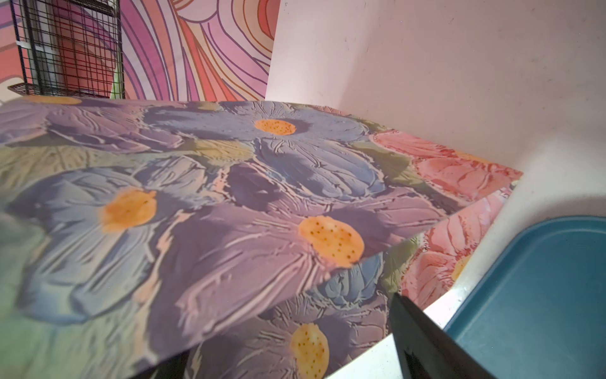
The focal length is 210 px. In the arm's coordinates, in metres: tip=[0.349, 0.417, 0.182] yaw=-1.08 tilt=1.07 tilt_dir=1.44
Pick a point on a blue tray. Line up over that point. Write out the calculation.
Blue tray: at (529, 322)
Where the gripper would land: (450, 261)
Gap right in the image ≈ 0.046 m
Gap up in the image ≈ -0.029 m
Image right, in the arm's axes = (cos(yaw), sin(yaw)) = (cos(-1.08), sin(-1.08)) = (0.471, -0.882)
Image up, in the arm's axes = (-sin(yaw), cos(yaw)) = (0.882, 0.471)
Move = gap right * image right + gap up * image up = 0.046 * (0.471, -0.882) + (-0.029) * (0.882, 0.471) = (-0.004, -0.054) m
New position = tip + move = (0.349, 0.417) + (-0.004, -0.054) = (0.345, 0.363) m
Distance to move = sqrt((-0.004)^2 + (-0.054)^2) = 0.054 m
Lined up before the move (within 0.02 m)? 0.054 >= 0.02, so no
